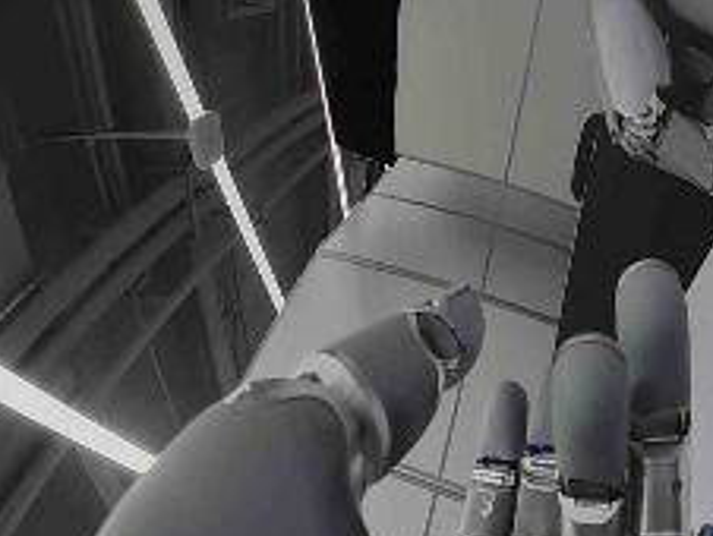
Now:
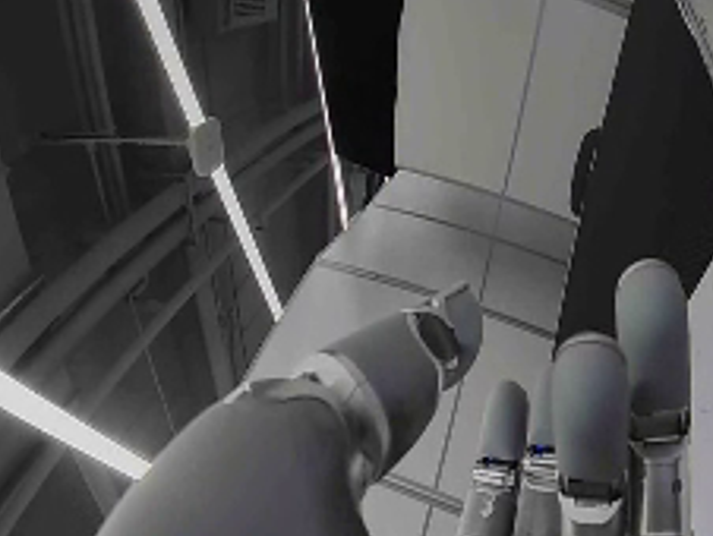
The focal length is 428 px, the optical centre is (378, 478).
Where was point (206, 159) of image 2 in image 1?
[206, 152]
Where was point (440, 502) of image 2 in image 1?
[444, 490]
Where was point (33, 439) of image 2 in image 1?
[38, 436]
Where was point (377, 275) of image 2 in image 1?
[379, 264]
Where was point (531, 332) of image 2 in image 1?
[535, 319]
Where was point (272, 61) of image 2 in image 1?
[271, 52]
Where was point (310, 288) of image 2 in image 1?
[312, 278]
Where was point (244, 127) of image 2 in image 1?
[244, 119]
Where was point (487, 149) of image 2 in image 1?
[488, 136]
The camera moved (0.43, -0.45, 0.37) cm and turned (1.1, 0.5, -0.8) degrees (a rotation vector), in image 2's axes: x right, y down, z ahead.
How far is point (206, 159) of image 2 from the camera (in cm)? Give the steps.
Same point in image 1: (206, 152)
Lens distortion: too large to triangulate
Depth ≈ 161.2 cm
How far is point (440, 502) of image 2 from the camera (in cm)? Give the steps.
Same point in image 1: (444, 490)
Lens distortion: small
Without the rotation = (444, 490) rotated by (-1.1, -0.5, 0.8) degrees = (440, 499)
Parallax in y = 499 − 502 = -3 px, too small to triangulate
Depth ≈ 136.2 cm
